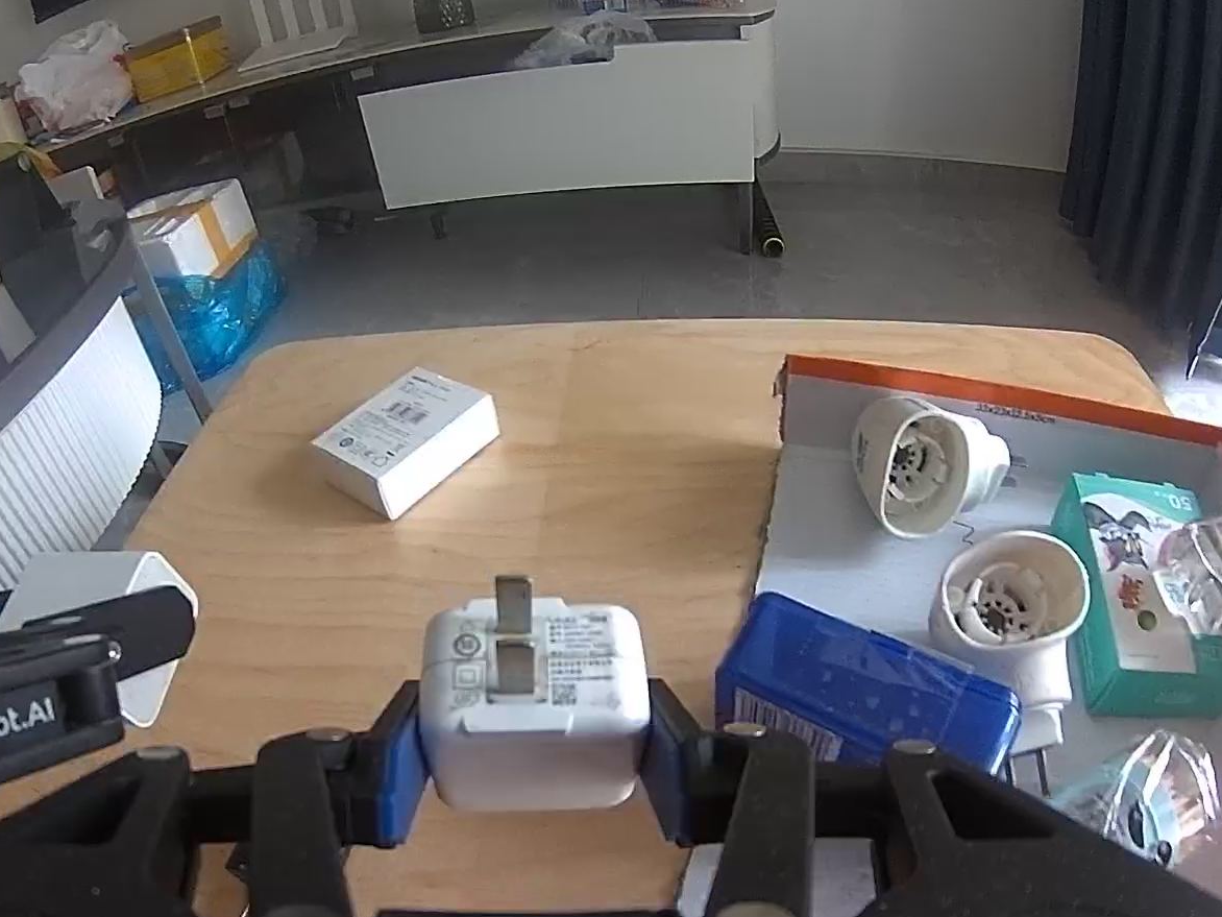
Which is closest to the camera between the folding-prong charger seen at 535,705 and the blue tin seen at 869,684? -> The folding-prong charger is the nearer one.
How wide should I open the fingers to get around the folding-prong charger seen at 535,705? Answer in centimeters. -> 3.5 centimeters
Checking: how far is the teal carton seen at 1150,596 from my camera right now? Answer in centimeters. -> 21.7 centimeters.
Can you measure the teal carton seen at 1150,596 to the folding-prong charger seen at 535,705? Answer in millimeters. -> Best guess: 250 millimeters.
